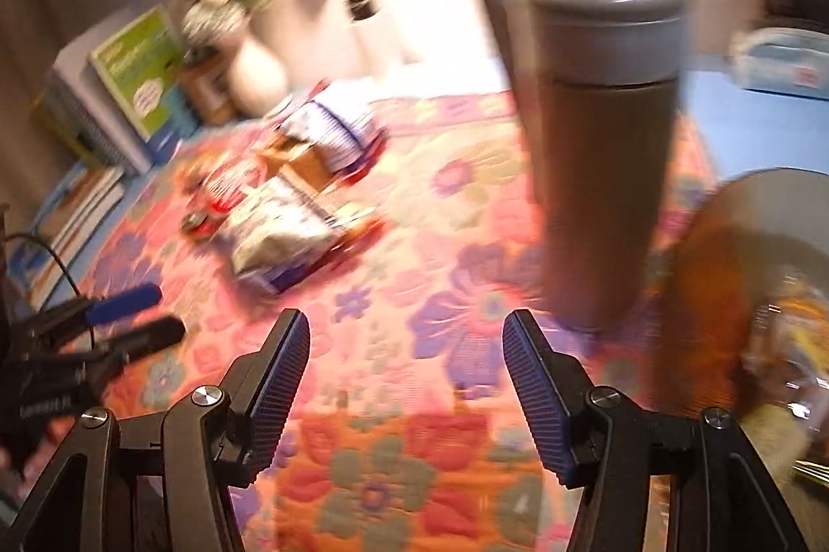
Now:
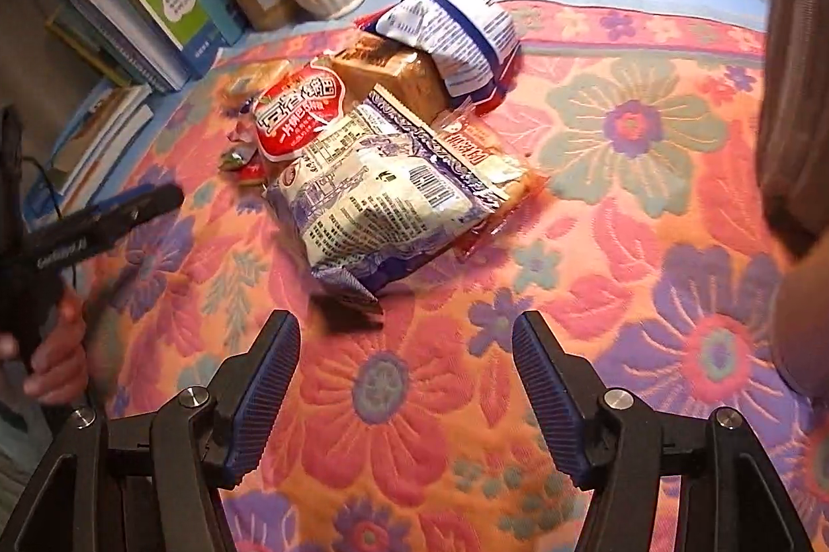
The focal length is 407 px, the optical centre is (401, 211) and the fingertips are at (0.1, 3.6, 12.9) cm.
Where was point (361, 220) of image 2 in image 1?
[265, 242]
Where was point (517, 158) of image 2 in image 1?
[370, 205]
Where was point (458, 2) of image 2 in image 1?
[334, 108]
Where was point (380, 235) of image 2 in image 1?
[277, 252]
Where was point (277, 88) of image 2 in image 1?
[220, 170]
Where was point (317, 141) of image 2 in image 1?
[244, 201]
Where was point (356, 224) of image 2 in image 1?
[262, 245]
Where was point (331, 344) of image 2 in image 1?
[252, 327]
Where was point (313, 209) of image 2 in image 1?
[238, 239]
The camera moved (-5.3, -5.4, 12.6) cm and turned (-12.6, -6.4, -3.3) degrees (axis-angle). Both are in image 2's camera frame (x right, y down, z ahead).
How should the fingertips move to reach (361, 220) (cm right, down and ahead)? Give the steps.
Match in image 1: (265, 242)
Lens distortion: small
Corrected for the turn = (265, 242) rotated by (12.6, 6.4, 3.3) degrees = (314, 146)
Parallax in y = 146 - 220 = -74 px
Pixels from centre = 146 - 211 = -65 px
Depth = (focal length * move down - pixels from centre * move ahead) / parallax = (407 * (-5.4) - (-65) * 12.6) / (-74) = (-2197.8 - (-819)) / (-74) = -1378.8 / (-74) = 18.6 cm
Right of the camera = (x - centre x) * depth / focal length = (361 - 401) * 18.6 / 407 = -1.8 cm
Down from the camera = (y - centre y) * depth / focal length = (220 - 211) * 18.6 / 407 = 0.4 cm
Offset = (right, down, depth) - fingertips = (-1.8, 0.4, 18.6) - (0.1, 3.6, 12.9) = (-1.9, -3.2, 5.7) cm
Would closing now pinch that exact spot? no
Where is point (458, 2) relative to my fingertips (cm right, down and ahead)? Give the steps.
Match in image 1: (334, 108)
Lens distortion: too large to triangulate
Estimated depth ≈ 24.1 cm
Right of the camera ≈ 3.8 cm
Down from the camera ≈ -13.8 cm
Offset = (right, down, depth) - fingertips = (3.8, -13.8, 24.1) - (0.1, 3.6, 12.9) = (3.7, -17.4, 11.2) cm
Would closing now pinch that exact spot? no
